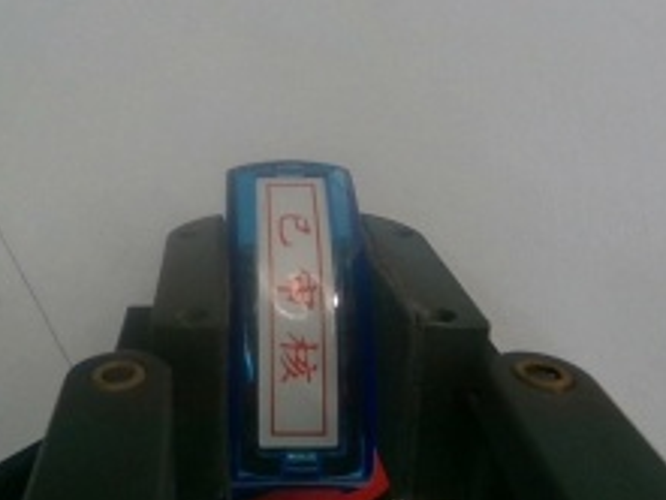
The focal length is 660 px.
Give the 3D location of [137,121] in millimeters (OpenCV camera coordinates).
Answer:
(-53, -35, 170)

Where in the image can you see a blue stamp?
(296,281)

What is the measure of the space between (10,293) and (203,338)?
9.9 cm

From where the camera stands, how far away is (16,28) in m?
0.17

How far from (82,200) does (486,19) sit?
0.428 ft

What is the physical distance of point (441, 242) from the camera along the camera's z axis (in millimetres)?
174

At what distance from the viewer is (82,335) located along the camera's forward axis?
5.80 inches

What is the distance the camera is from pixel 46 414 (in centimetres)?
14.0

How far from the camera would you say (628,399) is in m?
0.17

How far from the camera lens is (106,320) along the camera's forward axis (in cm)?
15.0

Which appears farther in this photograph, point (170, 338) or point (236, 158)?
point (236, 158)

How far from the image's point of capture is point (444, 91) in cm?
19.1

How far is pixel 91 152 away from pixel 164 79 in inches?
1.17

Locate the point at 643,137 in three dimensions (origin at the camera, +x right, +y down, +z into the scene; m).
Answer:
(0.085, -0.032, 0.197)

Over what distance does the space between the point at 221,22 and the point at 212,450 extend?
0.478 ft

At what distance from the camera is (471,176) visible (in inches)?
7.19

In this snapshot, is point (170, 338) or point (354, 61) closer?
point (170, 338)
